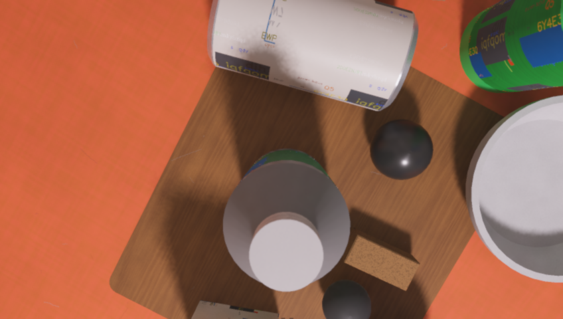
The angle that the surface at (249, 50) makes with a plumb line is 51°.
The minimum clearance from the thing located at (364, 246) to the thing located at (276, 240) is 26 mm.
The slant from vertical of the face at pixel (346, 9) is 60°.
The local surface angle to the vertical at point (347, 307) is 68°.
